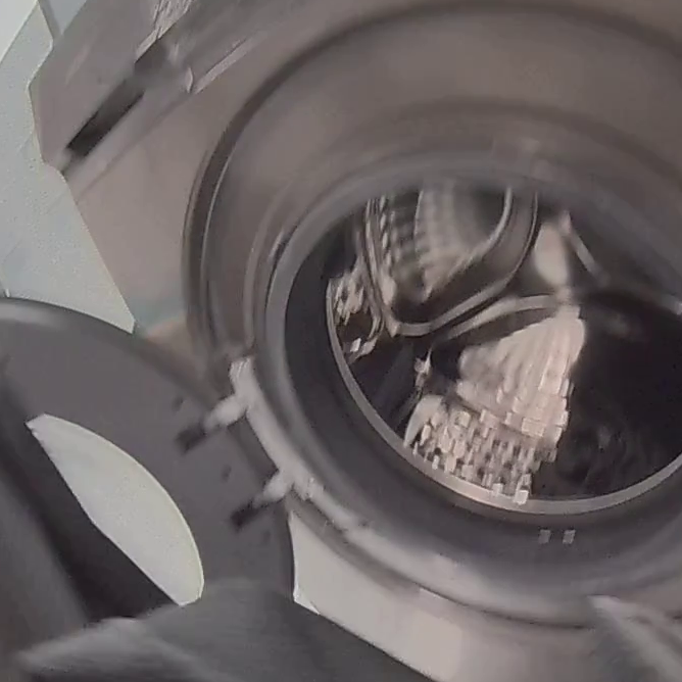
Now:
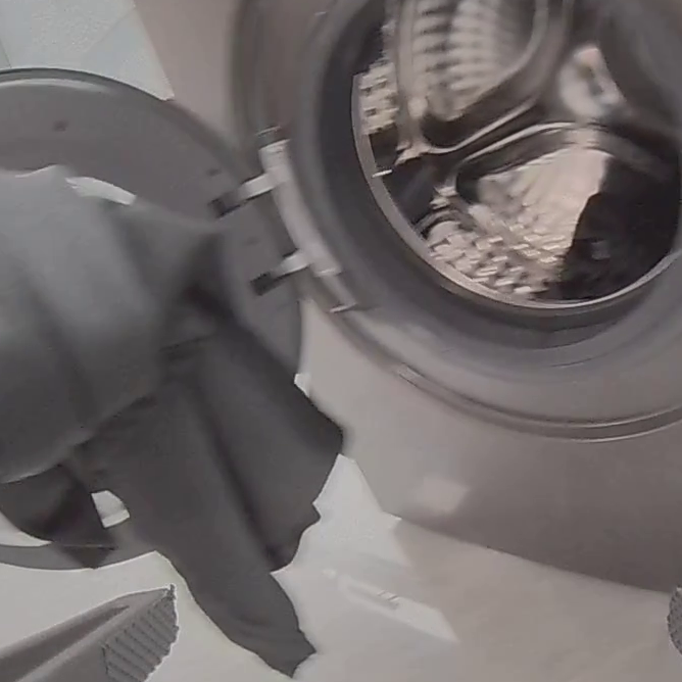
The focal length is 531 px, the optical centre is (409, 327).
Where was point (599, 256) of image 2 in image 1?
[604, 444]
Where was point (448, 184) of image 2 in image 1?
[426, 361]
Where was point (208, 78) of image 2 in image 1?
[163, 291]
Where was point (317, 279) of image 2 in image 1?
[303, 500]
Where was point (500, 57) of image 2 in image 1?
[469, 237]
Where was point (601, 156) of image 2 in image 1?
[585, 326]
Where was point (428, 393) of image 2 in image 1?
[435, 613]
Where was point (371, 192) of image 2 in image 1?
[353, 402]
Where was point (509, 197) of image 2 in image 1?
[489, 367]
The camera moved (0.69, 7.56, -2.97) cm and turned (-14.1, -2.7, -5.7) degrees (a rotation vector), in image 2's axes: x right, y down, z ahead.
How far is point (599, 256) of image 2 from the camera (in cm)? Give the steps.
In image 1: (604, 444)
Lens distortion: too large to triangulate
Depth by eye ≈ 47.8 cm
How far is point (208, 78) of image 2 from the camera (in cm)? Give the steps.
In image 1: (163, 291)
Lens distortion: too large to triangulate
Depth by eye ≈ 42.1 cm
